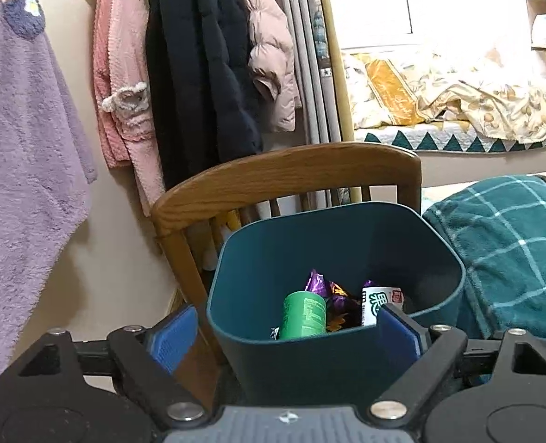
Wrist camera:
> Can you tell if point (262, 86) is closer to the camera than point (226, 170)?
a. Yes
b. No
b.
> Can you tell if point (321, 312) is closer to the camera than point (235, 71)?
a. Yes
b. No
a.
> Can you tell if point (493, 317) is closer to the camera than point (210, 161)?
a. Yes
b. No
a.
